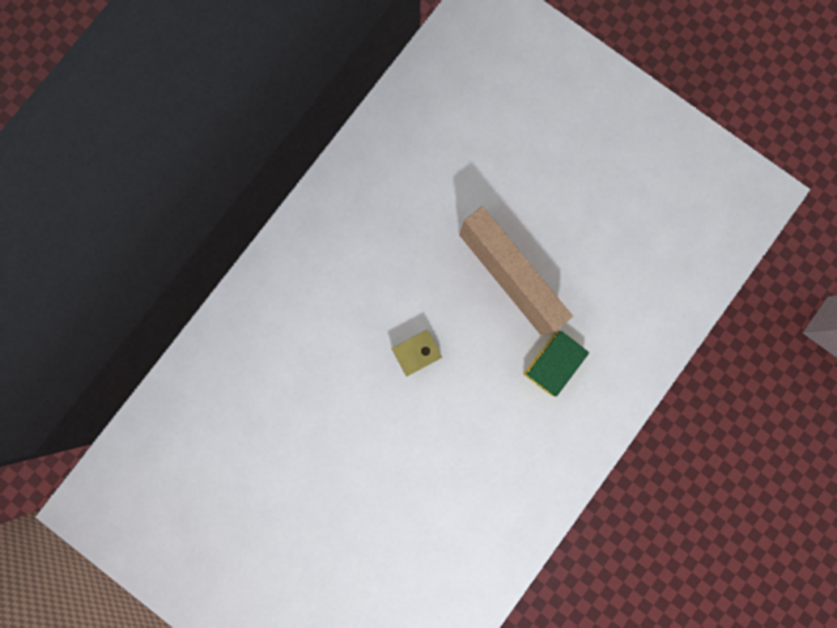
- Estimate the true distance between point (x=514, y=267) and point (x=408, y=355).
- 23cm
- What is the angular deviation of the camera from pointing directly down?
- 5°
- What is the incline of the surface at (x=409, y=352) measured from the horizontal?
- 0°
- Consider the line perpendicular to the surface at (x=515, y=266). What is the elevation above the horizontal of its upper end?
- 90°
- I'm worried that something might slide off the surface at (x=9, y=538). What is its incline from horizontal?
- 90°
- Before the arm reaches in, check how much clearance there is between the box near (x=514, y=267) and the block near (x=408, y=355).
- 16cm
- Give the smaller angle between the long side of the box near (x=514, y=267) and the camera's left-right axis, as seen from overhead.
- 51°
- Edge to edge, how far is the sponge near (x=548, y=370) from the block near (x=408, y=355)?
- 15cm
